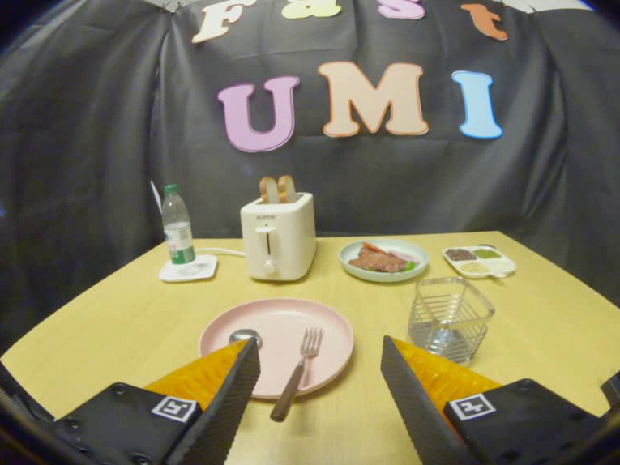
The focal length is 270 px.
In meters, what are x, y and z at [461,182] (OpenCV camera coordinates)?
(0.508, -0.197, 0.779)

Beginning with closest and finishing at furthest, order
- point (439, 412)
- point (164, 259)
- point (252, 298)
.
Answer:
point (439, 412)
point (252, 298)
point (164, 259)

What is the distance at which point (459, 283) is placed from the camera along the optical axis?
0.972ft

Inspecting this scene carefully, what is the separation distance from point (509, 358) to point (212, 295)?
0.537 m

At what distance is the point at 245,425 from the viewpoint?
0.201 m

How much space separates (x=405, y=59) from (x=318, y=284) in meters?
0.872

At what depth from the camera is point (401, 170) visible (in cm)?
82.0

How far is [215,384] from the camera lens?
8.8 cm

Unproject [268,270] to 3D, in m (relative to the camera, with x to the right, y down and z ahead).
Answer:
(-0.085, 0.087, 0.531)

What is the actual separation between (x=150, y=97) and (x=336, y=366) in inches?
45.77

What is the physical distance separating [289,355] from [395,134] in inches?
31.07

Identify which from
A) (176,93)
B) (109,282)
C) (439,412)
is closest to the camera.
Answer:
(439,412)

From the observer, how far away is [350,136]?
0.814 m

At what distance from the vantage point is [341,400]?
23.8cm

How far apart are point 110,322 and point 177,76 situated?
1.015m

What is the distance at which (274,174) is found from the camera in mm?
900

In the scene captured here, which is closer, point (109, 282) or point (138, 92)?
point (109, 282)

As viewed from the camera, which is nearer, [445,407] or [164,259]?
[445,407]

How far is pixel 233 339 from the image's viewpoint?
342 mm

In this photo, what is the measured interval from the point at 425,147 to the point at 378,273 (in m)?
0.560

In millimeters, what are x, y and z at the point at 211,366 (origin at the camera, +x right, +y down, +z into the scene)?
(-48, 72, 104)

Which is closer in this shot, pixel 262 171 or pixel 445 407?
pixel 445 407

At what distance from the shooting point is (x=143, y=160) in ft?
2.777
